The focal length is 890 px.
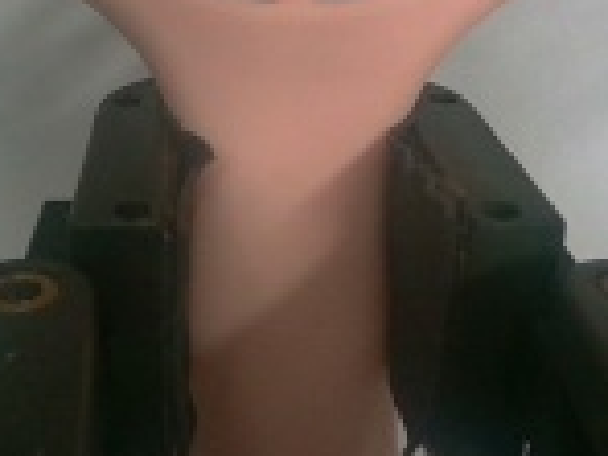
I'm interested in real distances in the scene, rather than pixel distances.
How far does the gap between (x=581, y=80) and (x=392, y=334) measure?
7.1 cm

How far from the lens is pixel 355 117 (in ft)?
0.26

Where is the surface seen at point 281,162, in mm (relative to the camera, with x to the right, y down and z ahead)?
(-2, -6, 79)

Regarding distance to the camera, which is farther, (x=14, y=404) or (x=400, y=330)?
(x=400, y=330)

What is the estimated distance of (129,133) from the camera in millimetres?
85

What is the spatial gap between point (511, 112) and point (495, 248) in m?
0.07

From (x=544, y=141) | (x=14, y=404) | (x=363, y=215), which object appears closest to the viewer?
(x=14, y=404)

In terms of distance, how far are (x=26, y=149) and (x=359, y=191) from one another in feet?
0.24

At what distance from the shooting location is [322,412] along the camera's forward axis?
0.09m

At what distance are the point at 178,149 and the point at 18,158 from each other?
0.07 meters

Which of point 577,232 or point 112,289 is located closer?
point 112,289

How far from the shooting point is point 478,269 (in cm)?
7.6

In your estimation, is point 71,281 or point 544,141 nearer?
point 71,281

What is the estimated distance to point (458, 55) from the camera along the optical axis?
139mm

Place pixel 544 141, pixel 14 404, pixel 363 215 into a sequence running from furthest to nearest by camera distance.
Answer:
pixel 544 141 → pixel 363 215 → pixel 14 404

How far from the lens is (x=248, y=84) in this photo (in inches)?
2.94

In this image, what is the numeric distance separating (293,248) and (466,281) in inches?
0.63

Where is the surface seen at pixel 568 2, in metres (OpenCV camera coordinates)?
(0.041, -0.035, 0.141)

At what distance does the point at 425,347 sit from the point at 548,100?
0.240 ft

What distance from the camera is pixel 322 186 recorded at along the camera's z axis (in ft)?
0.27

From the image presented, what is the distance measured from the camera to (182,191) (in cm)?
7.9

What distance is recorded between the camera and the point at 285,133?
7.7cm

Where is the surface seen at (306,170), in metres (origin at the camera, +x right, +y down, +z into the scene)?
(0.000, -0.005, 0.079)
